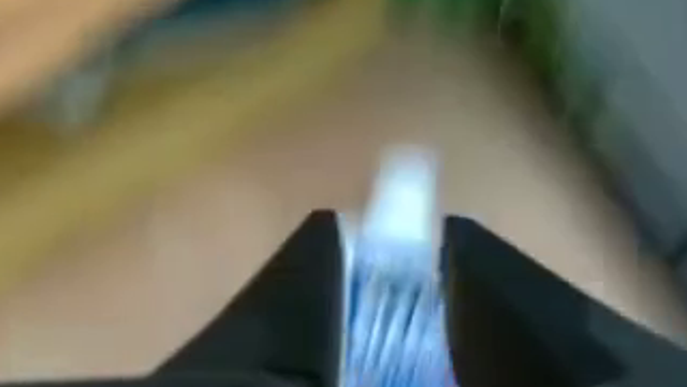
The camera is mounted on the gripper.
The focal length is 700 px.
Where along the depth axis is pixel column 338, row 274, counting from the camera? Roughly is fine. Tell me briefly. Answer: The camera is 8 cm from pixel column 338, row 274.
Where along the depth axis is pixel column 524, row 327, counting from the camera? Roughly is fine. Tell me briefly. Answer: The camera is 7 cm from pixel column 524, row 327.
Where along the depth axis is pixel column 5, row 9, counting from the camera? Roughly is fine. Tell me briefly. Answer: The camera is 20 cm from pixel column 5, row 9.
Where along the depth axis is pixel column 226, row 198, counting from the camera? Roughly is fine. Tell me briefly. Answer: The camera is 29 cm from pixel column 226, row 198.
